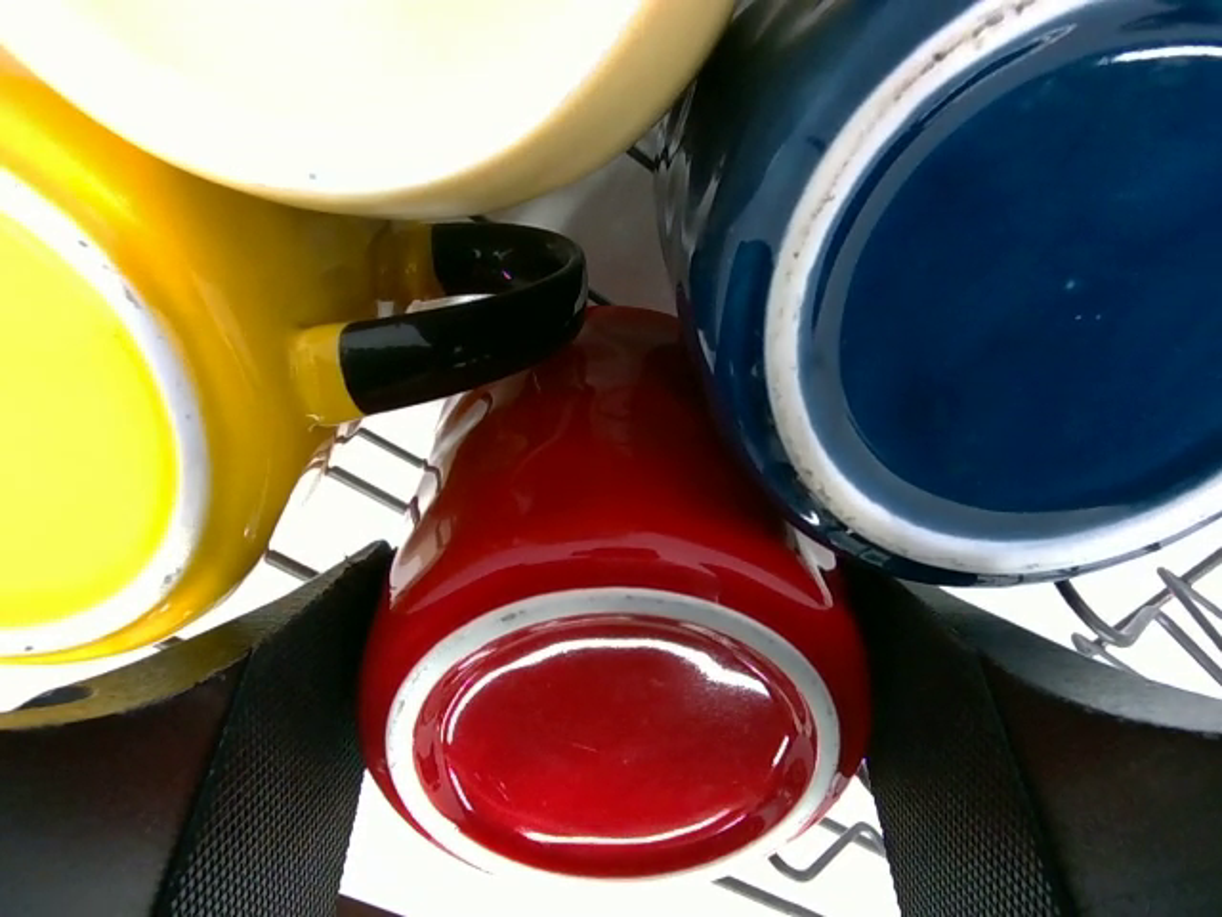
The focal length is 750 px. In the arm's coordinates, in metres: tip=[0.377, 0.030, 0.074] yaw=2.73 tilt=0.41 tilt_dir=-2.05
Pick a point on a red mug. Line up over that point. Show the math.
Red mug: pixel (617, 688)
Where the gripper would land: (612, 554)
Error right in the picture ≈ 0.000 m
Error up in the picture ≈ 0.010 m, ignoring height (the point only appears below the landing spot because of the viewpoint)
Picture right, in the arm's axes = (cos(yaw), sin(yaw)) = (cos(2.73), sin(2.73)) = (-0.916, 0.400)
Picture up, in the arm's axes = (-sin(yaw), cos(yaw)) = (-0.400, -0.916)
Move = error right × picture right + error up × picture up = 0.000 × (-0.916, 0.400) + 0.010 × (-0.400, -0.916) = (-0.004, -0.009) m
New position = tip + move = (0.377, 0.030) + (-0.004, -0.009) = (0.373, 0.021) m
Distance to move = √((-0.004)² + (-0.009)²) = 0.010 m
Already lined up (within 0.02 m)? 0.010 < 0.02, so yes
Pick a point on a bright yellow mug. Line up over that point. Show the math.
Bright yellow mug: pixel (193, 325)
Where the gripper would land: (612, 554)
Error right in the picture ≈ -0.046 m
Error up in the picture ≈ 0.061 m
Picture right, in the arm's axes = (cos(yaw), sin(yaw)) = (cos(2.73), sin(2.73)) = (-0.916, 0.400)
Picture up, in the arm's axes = (-sin(yaw), cos(yaw)) = (-0.400, -0.916)
Move = error right × picture right + error up × picture up = -0.046 × (-0.916, 0.400) + 0.061 × (-0.400, -0.916) = (0.018, -0.074) m
New position = tip + move = (0.377, 0.030) + (0.018, -0.074) = (0.395, -0.044) m
Distance to move = √(0.018² + (-0.074)²) = 0.076 m
Already lined up (within 0.02 m)? 0.076 ≥ 0.02, so no
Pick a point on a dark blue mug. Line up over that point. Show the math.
Dark blue mug: pixel (940, 211)
Where the gripper would land: (612, 554)
Error right in the picture ≈ 0.034 m
Error up in the picture ≈ 0.073 m
Picture right, in the arm's axes = (cos(yaw), sin(yaw)) = (cos(2.73), sin(2.73)) = (-0.916, 0.400)
Picture up, in the arm's axes = (-sin(yaw), cos(yaw)) = (-0.400, -0.916)
Move = error right × picture right + error up × picture up = 0.034 × (-0.916, 0.400) + 0.073 × (-0.400, -0.916) = (-0.060, -0.053) m
New position = tip + move = (0.377, 0.030) + (-0.060, -0.053) = (0.317, -0.023) m
Distance to move = √((-0.060)² + (-0.053)²) = 0.080 m
Already lined up (within 0.02 m)? 0.080 ≥ 0.02, so no
